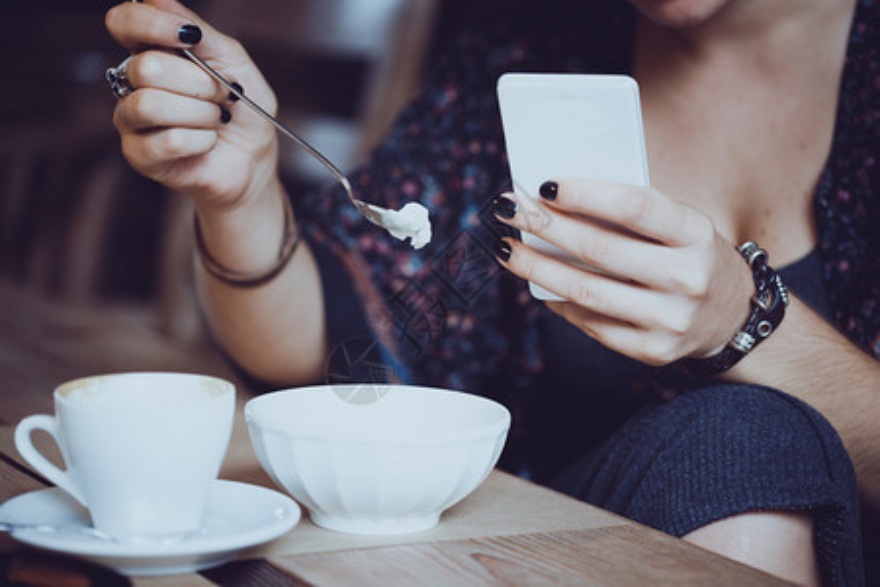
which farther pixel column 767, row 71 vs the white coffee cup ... pixel column 767, row 71
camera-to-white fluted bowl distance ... 69.3 cm
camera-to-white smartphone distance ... 77.8 cm
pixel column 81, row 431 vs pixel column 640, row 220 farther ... pixel column 640, row 220
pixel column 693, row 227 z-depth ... 80.3 cm
